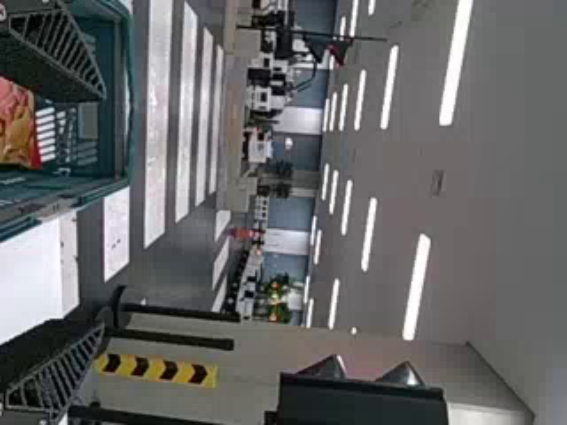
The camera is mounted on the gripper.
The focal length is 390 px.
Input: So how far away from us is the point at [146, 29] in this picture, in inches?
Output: 106.1
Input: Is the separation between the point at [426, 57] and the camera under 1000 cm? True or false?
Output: true
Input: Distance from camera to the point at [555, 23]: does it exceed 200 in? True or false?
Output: false
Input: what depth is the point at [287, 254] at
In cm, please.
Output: 1366.6
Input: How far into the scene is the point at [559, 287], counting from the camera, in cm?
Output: 230.2
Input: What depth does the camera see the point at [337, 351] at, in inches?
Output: 112.7
